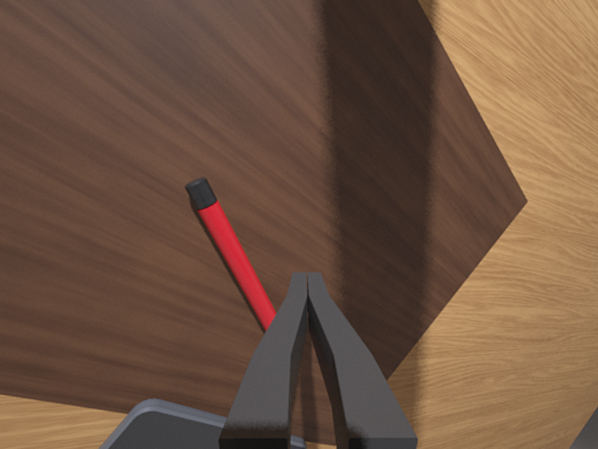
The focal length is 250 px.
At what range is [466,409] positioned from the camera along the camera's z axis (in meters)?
0.33

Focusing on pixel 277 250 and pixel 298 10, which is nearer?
pixel 298 10

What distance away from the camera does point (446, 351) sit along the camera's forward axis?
267 millimetres

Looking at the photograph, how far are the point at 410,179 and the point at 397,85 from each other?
0.06 m

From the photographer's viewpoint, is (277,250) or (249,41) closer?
(249,41)

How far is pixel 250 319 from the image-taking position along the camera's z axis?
167 millimetres

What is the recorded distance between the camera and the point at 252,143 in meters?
0.13

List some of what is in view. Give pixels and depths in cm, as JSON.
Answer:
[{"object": "marker", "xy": [230, 248], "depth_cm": 13.5}]

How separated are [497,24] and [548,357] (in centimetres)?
45.7

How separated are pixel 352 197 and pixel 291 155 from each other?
0.167ft

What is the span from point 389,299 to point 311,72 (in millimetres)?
176

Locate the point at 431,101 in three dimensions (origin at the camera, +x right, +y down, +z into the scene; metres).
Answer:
(0.086, -0.080, 0.164)

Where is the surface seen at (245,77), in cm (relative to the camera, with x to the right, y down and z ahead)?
(-2.6, -7.2, 12.3)

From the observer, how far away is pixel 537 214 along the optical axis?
24.8 centimetres

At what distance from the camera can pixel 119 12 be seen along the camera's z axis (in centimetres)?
10.0

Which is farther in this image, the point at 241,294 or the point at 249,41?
the point at 241,294

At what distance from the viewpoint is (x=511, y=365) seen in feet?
1.10

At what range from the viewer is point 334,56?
0.13 metres
